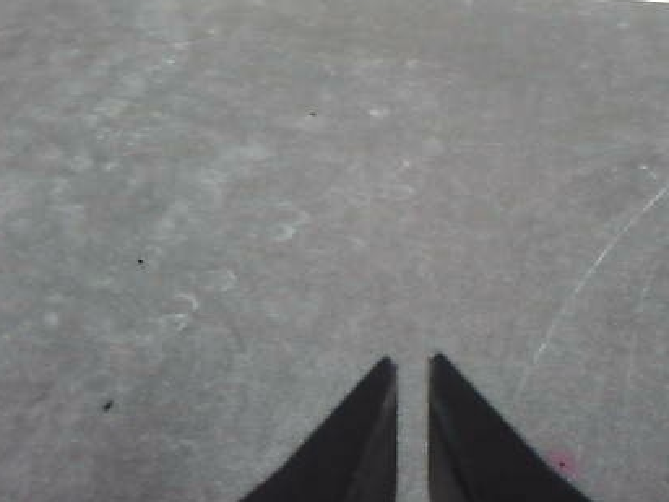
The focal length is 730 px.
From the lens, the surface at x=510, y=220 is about 14.2 inches away.
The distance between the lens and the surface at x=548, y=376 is 11.0 inches.
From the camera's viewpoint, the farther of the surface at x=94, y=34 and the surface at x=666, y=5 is the surface at x=666, y=5.
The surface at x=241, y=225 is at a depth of 14.0 inches.
